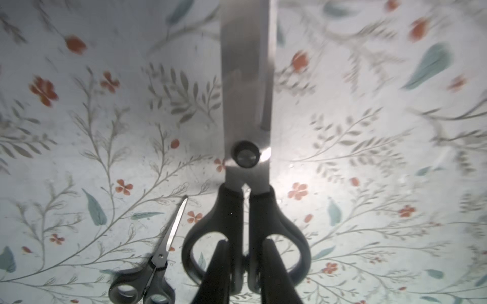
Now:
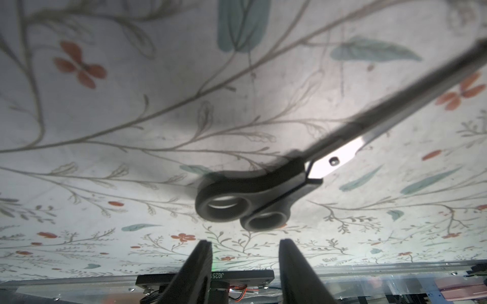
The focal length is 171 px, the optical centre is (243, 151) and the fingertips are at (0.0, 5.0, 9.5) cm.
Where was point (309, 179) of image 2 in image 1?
[157, 268]
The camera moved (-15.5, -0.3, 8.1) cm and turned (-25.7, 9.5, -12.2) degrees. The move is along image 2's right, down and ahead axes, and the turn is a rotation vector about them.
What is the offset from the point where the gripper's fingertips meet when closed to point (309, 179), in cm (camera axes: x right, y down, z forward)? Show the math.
In image 1: (157, 268)
Lens distortion: small
Without the rotation = (157, 268) rotated by (25.7, -9.5, 12.2) degrees = (121, 163)
Parallax in x = 121 - 309 = -188 px
Pixels from centre = 121 - 243 = -122 px
Depth = (focal length * move right - pixels from centre * move ahead) / parallax = (171 * (-15.5) - (-122) * 8.1) / (-188) = (-2650.5 - (-988.2)) / (-188) = -1662.3 / (-188) = 8.8 cm
Right of the camera = (x - centre x) * depth / focal length = (309 - 243) * 8.8 / 171 = 3.4 cm
Down from the camera = (y - centre y) * depth / focal length = (179 - 151) * 8.8 / 171 = 1.4 cm
From the fingertips = (right, down, depth) - fingertips = (3.4, 1.4, 8.8) - (0.0, 5.0, 9.5) = (3.4, -3.6, -0.7) cm
If I closed now, would that point be between the fingertips? no
